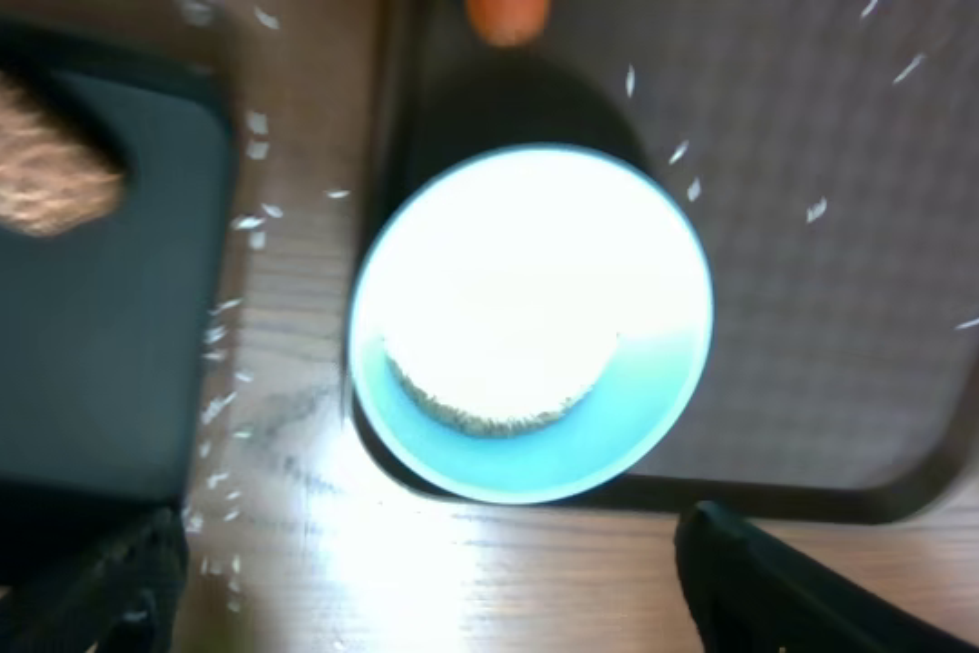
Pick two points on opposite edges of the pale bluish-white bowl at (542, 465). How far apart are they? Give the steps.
Physical size ≈ 12.0 cm
Opposite edges: (530, 146), (530, 501)
Size in pixels = 501 − 146 = 355 px
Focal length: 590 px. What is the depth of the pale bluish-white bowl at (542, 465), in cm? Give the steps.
Distance from the camera = focal length × physical size / size in pixels = 590 × 12.0 / 355 = 19.9 cm
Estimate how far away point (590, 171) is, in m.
0.183
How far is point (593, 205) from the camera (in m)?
0.198
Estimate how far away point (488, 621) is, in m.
0.282
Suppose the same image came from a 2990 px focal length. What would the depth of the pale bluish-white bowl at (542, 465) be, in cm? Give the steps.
Distance from the camera = focal length × physical size / size in pixels = 2990 × 12.0 / 355 = 101.1 cm
